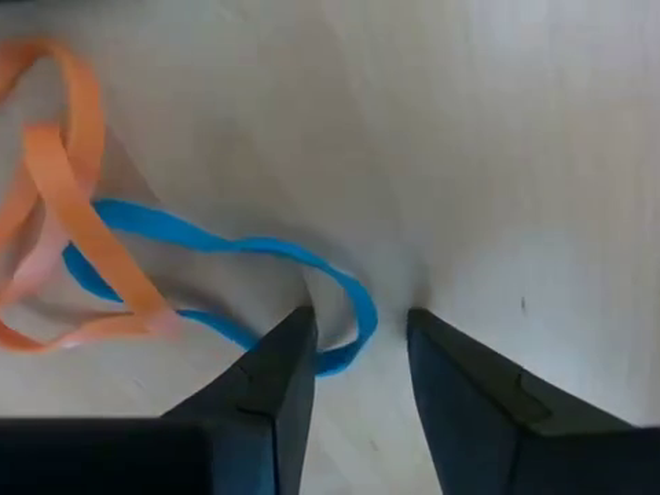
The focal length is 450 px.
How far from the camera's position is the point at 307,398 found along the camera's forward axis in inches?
3.41

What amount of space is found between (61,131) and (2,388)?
88mm

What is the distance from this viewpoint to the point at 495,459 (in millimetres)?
66

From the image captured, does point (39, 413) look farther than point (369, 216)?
Yes

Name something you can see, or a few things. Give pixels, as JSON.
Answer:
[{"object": "blue rubber band", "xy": [344, 330]}, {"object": "orange band", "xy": [14, 206]}]

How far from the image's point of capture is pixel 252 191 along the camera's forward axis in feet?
0.289

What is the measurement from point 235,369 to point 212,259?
0.033 meters

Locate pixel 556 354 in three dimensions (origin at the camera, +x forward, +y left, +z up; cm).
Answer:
(10.2, -5.2, -2.4)

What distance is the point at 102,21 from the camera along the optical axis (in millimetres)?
74

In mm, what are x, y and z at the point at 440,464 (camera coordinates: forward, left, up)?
(86, -21, -42)

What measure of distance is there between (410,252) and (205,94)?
1.95 inches

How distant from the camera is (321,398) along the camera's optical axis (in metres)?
0.117

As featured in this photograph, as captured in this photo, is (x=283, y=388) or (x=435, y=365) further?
(x=435, y=365)

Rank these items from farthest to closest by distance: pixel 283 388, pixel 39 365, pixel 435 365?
pixel 39 365, pixel 435 365, pixel 283 388

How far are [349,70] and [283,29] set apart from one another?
0.013 metres

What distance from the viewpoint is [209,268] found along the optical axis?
0.324 ft

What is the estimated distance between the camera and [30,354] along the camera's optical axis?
0.389 ft

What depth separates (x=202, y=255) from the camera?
9.7 centimetres
